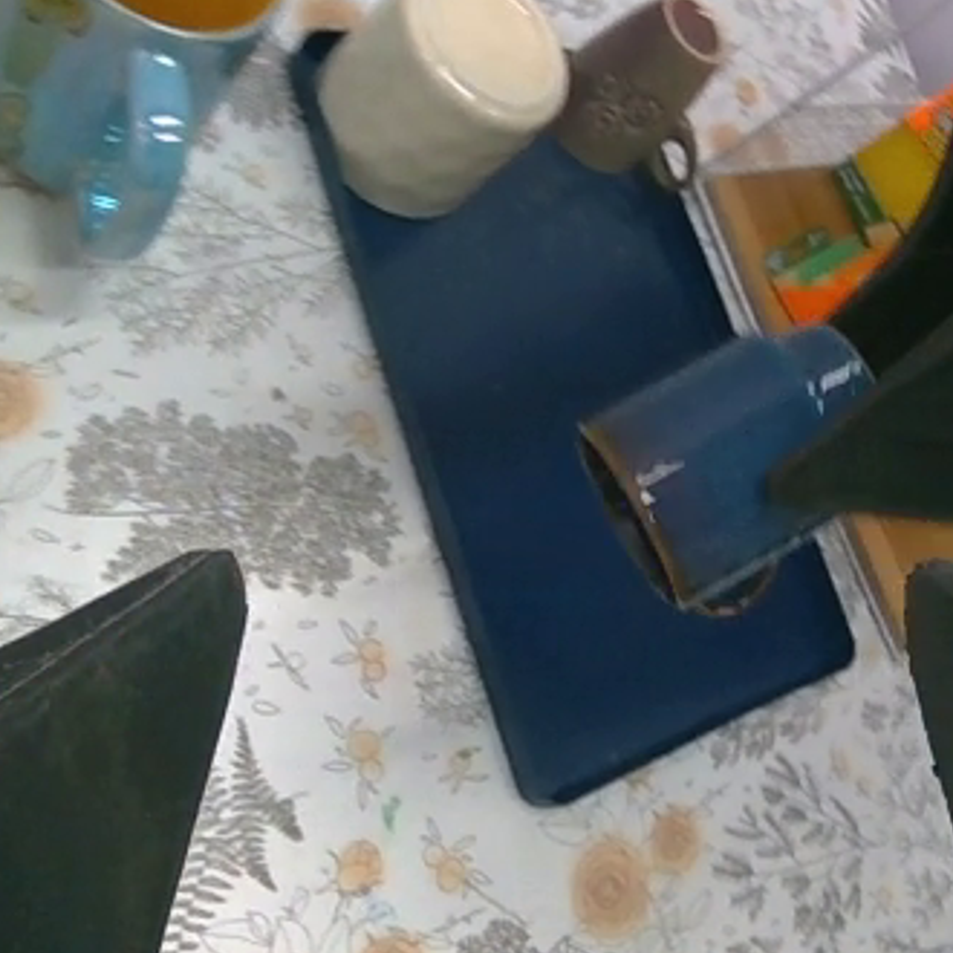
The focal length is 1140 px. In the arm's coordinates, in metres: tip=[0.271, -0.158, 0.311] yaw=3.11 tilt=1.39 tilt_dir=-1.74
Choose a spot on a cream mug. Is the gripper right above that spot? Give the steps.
Cream mug: at (440, 85)
Spot straight below the gripper: (25, 820)
Gap right in the picture ≈ 0.073 m
Gap up in the picture ≈ 0.277 m
Picture right, in the arm's axes = (cos(yaw), sin(yaw)) = (cos(3.11), sin(3.11)) = (-1.000, 0.032)
Picture up, in the arm's axes = (-sin(yaw), cos(yaw)) = (-0.032, -1.000)
Move = gap right × picture right + gap up × picture up = 0.073 × (-1.000, 0.032) + 0.277 × (-0.032, -1.000) = (-0.082, -0.275) m
Goal = tip + move = (0.271, -0.158) + (-0.082, -0.275) = (0.189, -0.433) m
Distance to move = √((-0.082)² + (-0.275)²) = 0.287 m
Lined up (within 0.02 m)? 0.287 ≥ 0.02, so no
